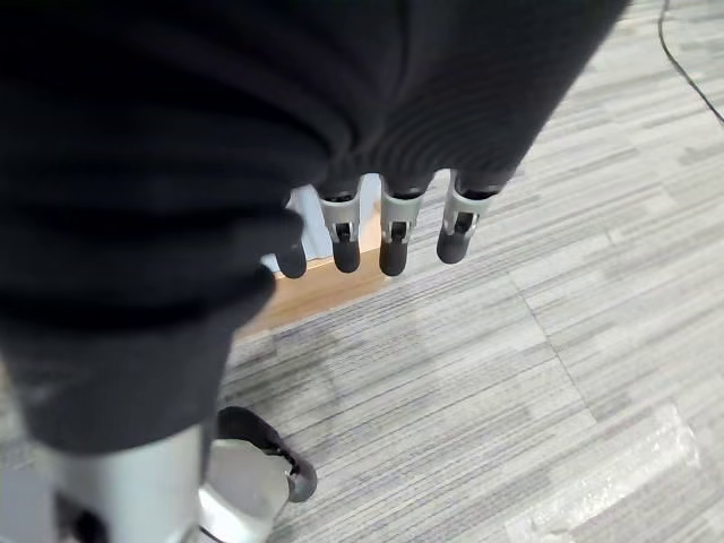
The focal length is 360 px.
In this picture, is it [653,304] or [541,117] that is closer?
[541,117]

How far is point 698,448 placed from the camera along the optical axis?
0.59m

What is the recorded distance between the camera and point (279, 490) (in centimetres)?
36.5

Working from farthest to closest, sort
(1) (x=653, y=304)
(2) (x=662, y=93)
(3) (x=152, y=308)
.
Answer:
1. (2) (x=662, y=93)
2. (1) (x=653, y=304)
3. (3) (x=152, y=308)

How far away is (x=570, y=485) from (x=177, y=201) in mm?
703

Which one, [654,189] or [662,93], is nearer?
[654,189]

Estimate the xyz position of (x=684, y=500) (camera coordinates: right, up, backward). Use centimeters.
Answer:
(53.6, -33.4, -55.3)

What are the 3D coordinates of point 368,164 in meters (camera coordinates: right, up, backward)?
(0.006, 0.032, -0.093)

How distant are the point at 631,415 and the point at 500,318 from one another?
10.24 inches

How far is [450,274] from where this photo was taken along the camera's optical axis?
718 millimetres

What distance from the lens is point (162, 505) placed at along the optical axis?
3.41 inches

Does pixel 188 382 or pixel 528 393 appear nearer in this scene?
pixel 188 382

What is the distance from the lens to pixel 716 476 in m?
0.57

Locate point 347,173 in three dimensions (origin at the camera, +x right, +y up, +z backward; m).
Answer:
(0.001, 0.031, -0.096)

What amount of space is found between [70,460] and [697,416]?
0.88 metres

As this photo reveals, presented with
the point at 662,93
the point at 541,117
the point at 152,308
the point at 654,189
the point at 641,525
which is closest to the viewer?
the point at 152,308

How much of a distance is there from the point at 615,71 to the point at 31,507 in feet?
4.80

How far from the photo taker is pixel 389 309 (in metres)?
0.68

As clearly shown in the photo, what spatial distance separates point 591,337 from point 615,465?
21.6cm

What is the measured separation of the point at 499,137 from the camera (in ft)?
0.28

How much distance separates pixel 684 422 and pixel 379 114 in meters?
0.83

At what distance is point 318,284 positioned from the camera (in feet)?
1.81

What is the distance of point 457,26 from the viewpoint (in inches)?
2.19
